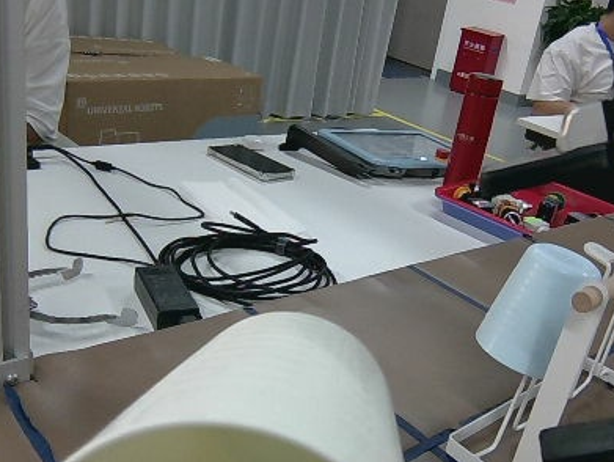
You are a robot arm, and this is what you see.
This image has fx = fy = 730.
Tell me the distance between the camera and the surface at x=107, y=181. Tell me briefly. Answer: Roughly 116.7 centimeters from the viewpoint.
From where this photo was taken, how far away is the surface at x=146, y=311? Answer in a sentence. Answer: The camera is 80.6 centimeters from the surface at x=146, y=311.
which of the surface at x=335, y=143 and the surface at x=223, y=236 does the camera see from farther away
Answer in a sentence. Answer: The surface at x=335, y=143 is more distant.
I need to know which of the surface at x=426, y=189 and the surface at x=247, y=421 is farther from the camera. Tell me briefly. Answer: the surface at x=426, y=189
Estimate the true distance between the surface at x=223, y=236 and the surface at x=146, y=311. Tell me briefly. Answer: 22.7 centimeters or so.
Range to the surface at x=63, y=296? Tell me briefly. Answer: Somewhere near 83.0 centimeters.
If you stretched a string from the surface at x=63, y=296 straight to the surface at x=107, y=181, how long would it be? Tell me briefly. Answer: ~37.1 centimeters
